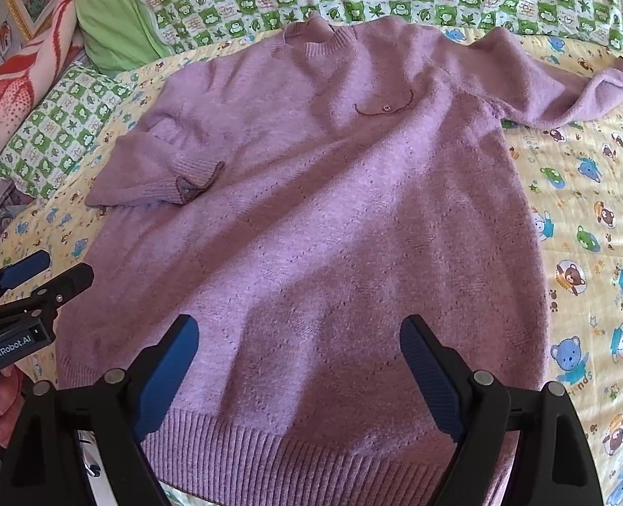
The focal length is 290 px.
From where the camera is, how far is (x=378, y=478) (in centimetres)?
12.4

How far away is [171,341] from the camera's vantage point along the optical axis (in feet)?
0.286

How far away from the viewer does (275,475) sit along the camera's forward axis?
5.66 inches

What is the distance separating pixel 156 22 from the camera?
15.76 inches

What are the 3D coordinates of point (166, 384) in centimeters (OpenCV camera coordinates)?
(-4.5, 4.2, 7.6)

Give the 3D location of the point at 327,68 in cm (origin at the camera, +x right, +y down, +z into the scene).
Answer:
(2.3, -23.3, 31.3)

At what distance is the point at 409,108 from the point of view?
0.279m

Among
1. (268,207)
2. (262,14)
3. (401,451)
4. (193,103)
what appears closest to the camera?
(401,451)

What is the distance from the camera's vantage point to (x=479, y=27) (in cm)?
31.5

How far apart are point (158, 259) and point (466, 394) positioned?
0.262 m

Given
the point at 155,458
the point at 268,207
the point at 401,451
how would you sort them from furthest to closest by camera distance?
the point at 268,207, the point at 155,458, the point at 401,451

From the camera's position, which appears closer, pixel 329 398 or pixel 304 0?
pixel 329 398

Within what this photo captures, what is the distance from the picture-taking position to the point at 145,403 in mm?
62

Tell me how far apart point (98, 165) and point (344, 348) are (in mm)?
532

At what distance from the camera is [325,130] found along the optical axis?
0.983ft

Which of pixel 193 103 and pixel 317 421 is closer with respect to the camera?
pixel 317 421

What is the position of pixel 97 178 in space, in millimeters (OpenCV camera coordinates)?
(-335, -114, 351)

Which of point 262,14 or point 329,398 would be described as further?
point 262,14

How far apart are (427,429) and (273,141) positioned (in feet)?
0.981

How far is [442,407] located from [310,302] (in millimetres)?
138

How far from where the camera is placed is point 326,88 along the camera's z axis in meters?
0.314

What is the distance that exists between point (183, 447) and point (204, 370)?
0.065 meters

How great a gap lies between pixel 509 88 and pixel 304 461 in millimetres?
399
